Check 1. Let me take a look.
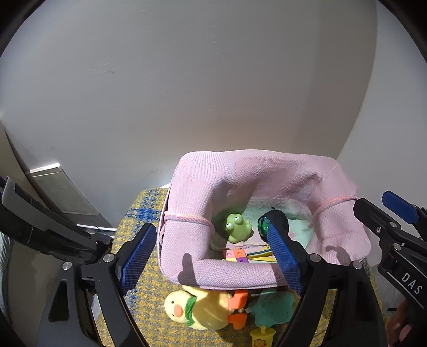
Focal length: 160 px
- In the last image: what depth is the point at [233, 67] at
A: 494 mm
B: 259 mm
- B
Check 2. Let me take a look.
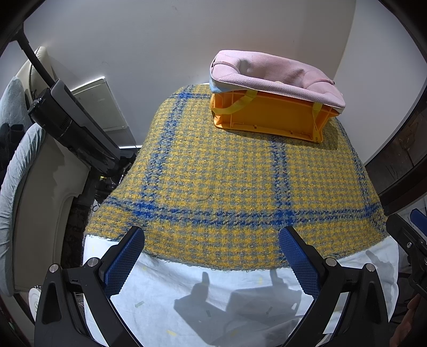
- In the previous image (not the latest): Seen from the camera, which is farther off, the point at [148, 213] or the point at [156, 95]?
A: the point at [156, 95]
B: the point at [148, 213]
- B
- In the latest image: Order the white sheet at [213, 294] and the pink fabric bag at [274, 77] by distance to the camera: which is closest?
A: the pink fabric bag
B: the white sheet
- B
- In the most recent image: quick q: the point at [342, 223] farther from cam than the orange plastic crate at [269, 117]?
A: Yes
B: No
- B
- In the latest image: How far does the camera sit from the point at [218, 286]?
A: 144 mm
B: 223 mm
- B
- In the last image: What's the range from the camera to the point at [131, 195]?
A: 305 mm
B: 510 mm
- A
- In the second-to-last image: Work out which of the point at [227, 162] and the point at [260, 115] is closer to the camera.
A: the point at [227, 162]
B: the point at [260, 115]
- A
